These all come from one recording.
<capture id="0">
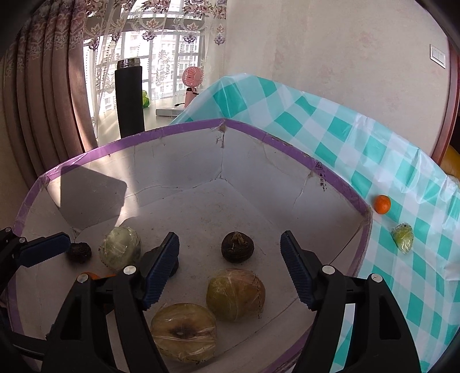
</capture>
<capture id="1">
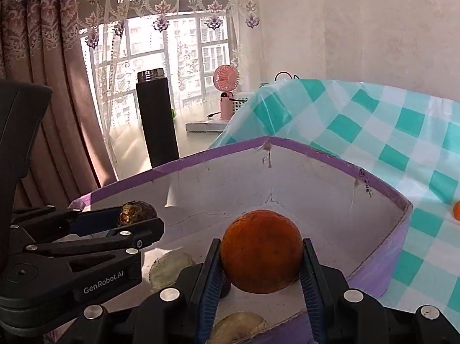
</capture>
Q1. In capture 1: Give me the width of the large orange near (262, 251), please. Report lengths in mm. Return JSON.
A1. {"value_mm": 36}

